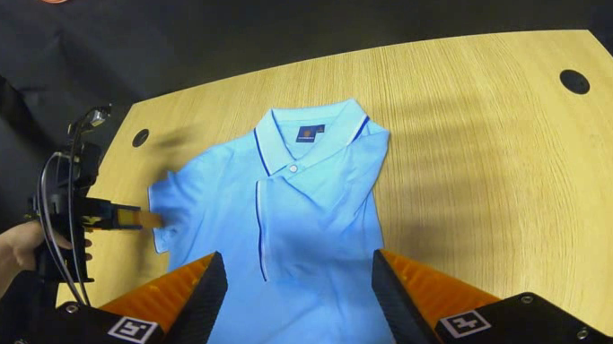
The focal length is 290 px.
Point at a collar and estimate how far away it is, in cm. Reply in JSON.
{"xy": [346, 125], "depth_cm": 39.0}
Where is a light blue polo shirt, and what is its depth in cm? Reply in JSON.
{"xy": [267, 202], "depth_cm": 36.6}
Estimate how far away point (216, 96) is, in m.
0.580
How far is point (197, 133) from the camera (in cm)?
52.9
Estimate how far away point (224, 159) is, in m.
0.447
